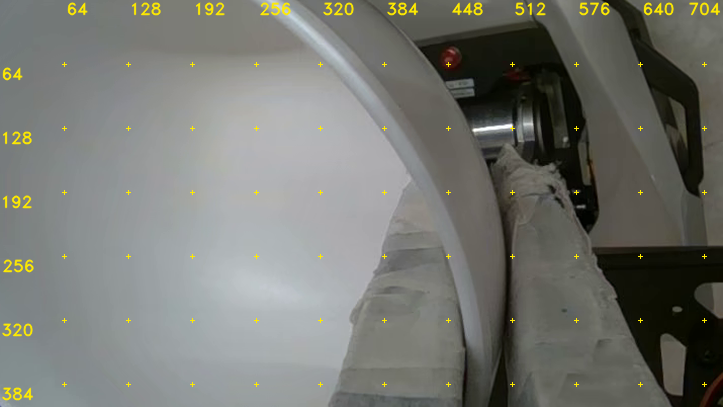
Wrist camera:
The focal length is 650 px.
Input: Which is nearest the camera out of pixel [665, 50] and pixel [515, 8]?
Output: Pixel [515, 8].
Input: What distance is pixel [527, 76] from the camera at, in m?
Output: Approximately 0.888 m.
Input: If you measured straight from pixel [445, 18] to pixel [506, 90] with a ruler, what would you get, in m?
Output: Approximately 0.136 m.
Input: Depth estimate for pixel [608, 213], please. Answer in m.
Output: Approximately 0.901 m.
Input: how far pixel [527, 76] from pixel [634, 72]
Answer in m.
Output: Approximately 0.144 m.
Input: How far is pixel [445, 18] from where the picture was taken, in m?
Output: Approximately 0.874 m.
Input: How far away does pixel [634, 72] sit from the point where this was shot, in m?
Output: Approximately 0.806 m.
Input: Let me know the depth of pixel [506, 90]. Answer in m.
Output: Approximately 0.921 m.
